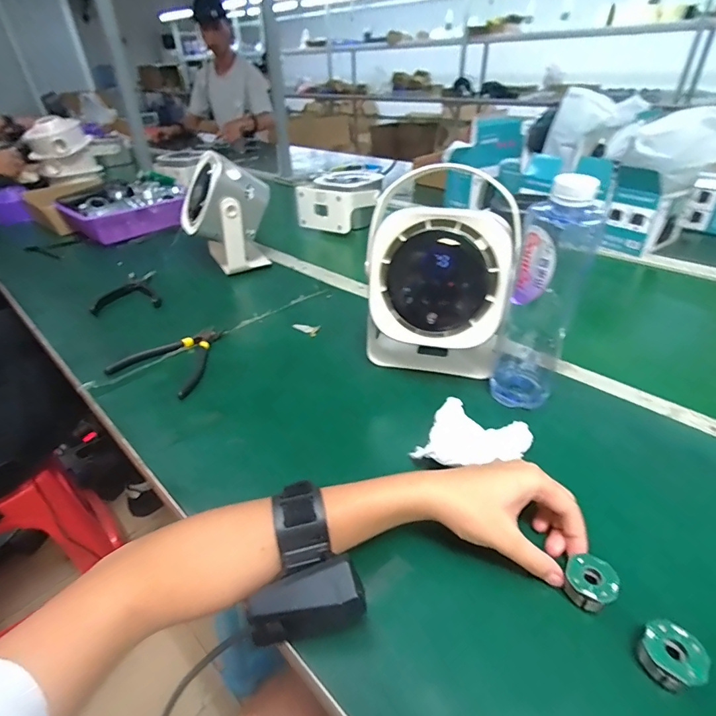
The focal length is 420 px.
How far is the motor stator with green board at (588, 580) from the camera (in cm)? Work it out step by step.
Edge pixels: (591, 554), (591, 613)
Actual span ≈ 4.0 cm
Span in the image = 613 - 554 = 59 px
Distance = focal length * actual span / span in the image = 420 * 4.0 / 59 = 28.5 cm
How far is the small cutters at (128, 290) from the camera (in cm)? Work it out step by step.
Edge pixels: (90, 310), (161, 299)
Actual span ≈ 12.1 cm
Span in the image = sqrt((161 - 90)^2 + (310 - 299)^2) = 72 px
Distance = focal length * actual span / span in the image = 420 * 12.1 / 72 = 70.6 cm
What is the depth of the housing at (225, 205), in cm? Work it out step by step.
Edge pixels: (225, 157), (226, 274)
Actual span ≈ 21.2 cm
Span in the image = sqrt((226 - 225)^2 + (274 - 157)^2) = 117 px
Distance = focal length * actual span / span in the image = 420 * 21.2 / 117 = 76.1 cm
